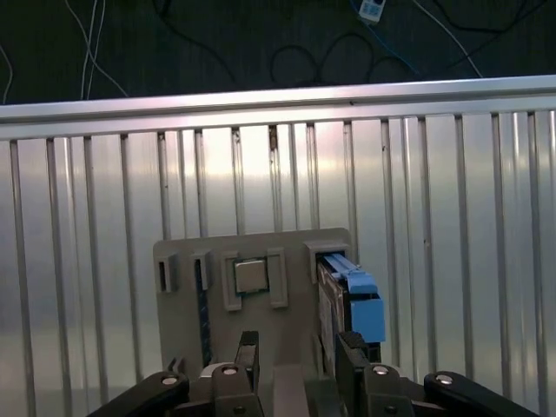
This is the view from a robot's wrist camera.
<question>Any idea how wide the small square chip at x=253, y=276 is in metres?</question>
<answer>approx. 0.032 meters</answer>
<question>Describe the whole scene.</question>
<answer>A grey plate with raised slots sits on a ribbed, silvery metal surface, holding a small square chip and some other parts, including one with bright blue plastic pieces. Black gripper parts reach in from the bottom edge. Beyond the metal surface is a dark area with several loose cables.</answer>
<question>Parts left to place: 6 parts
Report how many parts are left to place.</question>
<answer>6 parts</answer>
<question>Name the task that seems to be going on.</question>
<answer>Handling computer parts in a holder</answer>
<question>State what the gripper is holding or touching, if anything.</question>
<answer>The gripper doesn't clearly appear to be holding anything, though its fingers are close to the grey plate.</answer>
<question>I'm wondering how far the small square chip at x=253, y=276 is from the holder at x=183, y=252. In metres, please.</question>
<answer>approx. 0.077 meters</answer>
